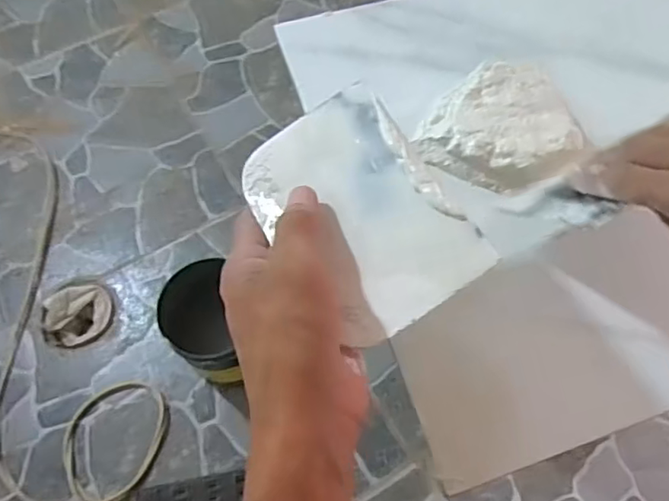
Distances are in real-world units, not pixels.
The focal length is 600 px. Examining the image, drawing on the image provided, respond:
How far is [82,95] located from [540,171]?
0.73 metres

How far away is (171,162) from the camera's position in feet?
2.75

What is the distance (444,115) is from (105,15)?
750mm

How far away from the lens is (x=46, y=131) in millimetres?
874

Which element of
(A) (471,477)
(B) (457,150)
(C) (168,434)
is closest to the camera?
(A) (471,477)

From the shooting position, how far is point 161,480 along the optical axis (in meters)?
0.66

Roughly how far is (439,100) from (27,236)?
58.6 centimetres

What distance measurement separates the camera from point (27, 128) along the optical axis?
883mm

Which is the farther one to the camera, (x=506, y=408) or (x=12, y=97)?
(x=12, y=97)

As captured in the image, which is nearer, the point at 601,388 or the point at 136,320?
the point at 601,388

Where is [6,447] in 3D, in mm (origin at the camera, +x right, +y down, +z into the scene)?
(-349, 211, 675)

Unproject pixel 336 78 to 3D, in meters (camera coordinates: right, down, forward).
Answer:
(0.002, -0.136, 0.471)

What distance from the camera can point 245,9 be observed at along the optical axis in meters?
0.96

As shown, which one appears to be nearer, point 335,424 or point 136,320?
point 335,424

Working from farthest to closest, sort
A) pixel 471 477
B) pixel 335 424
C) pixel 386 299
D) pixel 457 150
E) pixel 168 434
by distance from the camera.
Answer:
pixel 168 434
pixel 457 150
pixel 471 477
pixel 386 299
pixel 335 424

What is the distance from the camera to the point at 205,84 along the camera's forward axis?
2.945ft

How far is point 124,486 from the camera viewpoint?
655 millimetres

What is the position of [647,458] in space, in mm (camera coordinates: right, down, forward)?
(348, 232, 639)

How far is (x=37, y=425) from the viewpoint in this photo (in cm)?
68.5

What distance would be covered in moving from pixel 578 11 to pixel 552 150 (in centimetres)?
18.0

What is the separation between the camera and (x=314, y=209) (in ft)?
1.00

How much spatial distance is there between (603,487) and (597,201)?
43.0 centimetres

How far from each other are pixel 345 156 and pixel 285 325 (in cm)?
11.4
